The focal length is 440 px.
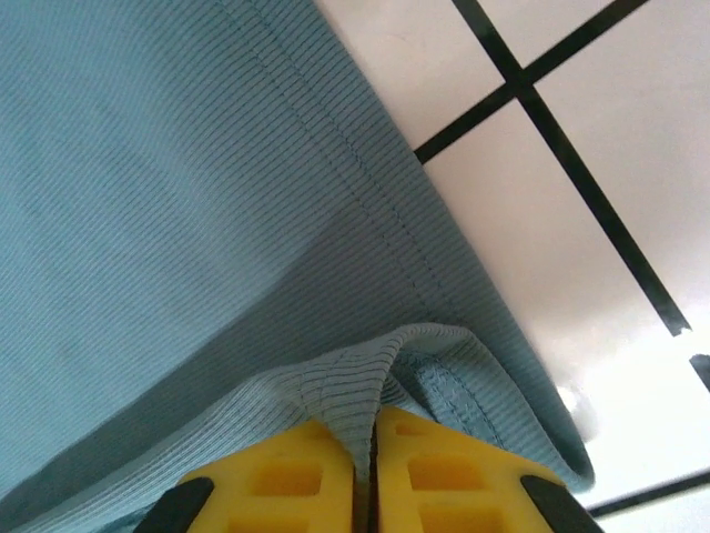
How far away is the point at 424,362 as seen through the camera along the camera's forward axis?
10.9cm

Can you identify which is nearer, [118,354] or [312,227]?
[312,227]

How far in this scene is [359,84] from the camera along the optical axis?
101mm

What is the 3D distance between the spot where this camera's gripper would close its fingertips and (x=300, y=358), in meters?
0.035

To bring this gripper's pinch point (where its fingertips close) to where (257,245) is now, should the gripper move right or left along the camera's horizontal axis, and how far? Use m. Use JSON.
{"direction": "left", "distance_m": 0.028}

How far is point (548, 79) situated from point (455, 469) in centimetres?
7.8

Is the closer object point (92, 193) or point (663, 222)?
point (663, 222)

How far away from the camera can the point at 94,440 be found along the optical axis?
0.155 meters

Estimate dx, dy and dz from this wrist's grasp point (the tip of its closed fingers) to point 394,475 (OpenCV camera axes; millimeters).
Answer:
(4, -5, -29)

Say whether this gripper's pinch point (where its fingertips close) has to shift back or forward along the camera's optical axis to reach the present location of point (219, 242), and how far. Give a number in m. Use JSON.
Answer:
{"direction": "forward", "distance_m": 0.028}

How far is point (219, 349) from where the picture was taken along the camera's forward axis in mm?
130

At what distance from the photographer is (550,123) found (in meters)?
0.092

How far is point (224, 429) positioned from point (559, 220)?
0.096m

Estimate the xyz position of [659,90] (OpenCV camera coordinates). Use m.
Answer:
(0.060, -0.035, 0.085)

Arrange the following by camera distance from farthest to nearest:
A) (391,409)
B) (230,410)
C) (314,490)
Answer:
1. (230,410)
2. (391,409)
3. (314,490)

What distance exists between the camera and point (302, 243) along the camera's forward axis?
0.374 ft

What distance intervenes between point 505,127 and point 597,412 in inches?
2.81

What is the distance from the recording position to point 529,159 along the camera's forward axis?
0.311ft

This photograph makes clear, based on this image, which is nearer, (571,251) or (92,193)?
(571,251)

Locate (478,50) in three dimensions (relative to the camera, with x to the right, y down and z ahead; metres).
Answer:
(0.026, -0.047, 0.092)

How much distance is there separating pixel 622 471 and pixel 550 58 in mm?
98

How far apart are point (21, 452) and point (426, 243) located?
6.91 inches

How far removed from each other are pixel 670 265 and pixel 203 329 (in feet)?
0.393

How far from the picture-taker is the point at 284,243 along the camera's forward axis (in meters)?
0.115

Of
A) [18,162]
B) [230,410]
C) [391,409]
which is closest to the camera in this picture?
[391,409]

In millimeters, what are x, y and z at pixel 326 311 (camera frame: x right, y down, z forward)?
(-7, 11, 117)

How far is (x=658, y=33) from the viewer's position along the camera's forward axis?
83 millimetres
